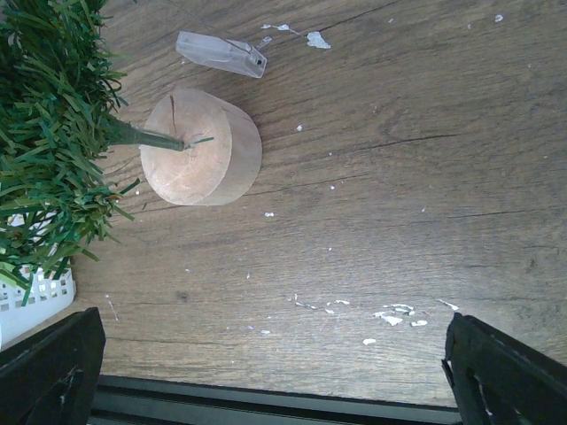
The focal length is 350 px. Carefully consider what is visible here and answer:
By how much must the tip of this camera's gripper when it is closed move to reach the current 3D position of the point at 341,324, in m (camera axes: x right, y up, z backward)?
(0.047, -0.056, -0.184)

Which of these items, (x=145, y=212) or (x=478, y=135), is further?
(x=145, y=212)

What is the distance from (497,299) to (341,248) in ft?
0.371

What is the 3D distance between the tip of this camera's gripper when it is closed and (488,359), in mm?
49

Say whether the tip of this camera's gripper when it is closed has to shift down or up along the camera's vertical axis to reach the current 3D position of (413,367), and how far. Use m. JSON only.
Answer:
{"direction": "down", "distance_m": 0.082}

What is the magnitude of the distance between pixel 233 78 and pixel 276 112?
57 mm

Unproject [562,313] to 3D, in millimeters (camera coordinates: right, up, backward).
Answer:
(180, -65, -219)

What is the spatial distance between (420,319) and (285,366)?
0.123 meters

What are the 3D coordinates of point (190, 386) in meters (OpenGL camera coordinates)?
(-0.092, -0.176, -0.346)

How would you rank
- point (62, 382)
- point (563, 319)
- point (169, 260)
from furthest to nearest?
point (169, 260) → point (563, 319) → point (62, 382)

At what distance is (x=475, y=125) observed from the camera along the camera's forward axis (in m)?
0.237

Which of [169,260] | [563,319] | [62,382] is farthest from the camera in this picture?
[169,260]

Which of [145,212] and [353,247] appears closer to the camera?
[353,247]

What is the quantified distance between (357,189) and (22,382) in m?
0.240

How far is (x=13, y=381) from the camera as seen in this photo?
6.1cm

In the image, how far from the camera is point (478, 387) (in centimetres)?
8.4

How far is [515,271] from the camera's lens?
9.02 inches

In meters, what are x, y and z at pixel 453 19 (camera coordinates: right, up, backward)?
(0.121, 0.136, -0.241)

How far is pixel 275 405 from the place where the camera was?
30.7 centimetres

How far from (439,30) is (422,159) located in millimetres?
93

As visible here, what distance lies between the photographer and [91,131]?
0.513ft

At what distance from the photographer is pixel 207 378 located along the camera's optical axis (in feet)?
1.106

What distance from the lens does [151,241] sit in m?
0.363

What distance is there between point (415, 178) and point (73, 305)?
1.355 ft

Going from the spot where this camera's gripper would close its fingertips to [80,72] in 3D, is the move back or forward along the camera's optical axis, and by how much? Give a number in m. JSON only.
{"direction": "forward", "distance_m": 0.068}

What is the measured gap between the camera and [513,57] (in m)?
0.227

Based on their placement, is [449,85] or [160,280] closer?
[449,85]
